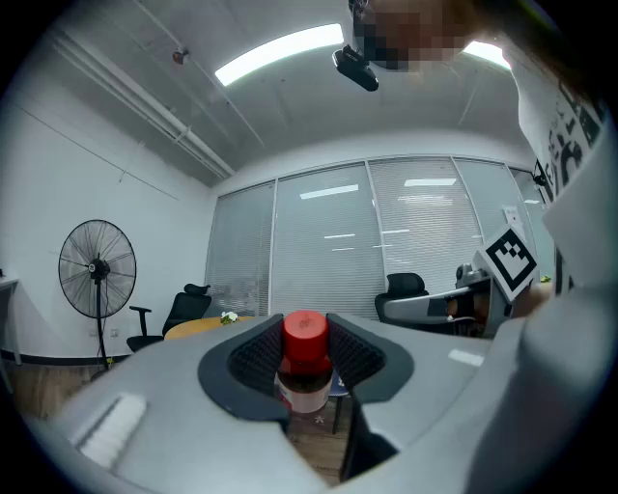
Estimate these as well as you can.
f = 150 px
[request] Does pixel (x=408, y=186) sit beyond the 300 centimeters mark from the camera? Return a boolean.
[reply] False
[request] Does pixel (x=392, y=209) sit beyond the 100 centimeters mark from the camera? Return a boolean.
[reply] True
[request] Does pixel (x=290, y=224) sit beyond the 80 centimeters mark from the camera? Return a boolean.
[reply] True
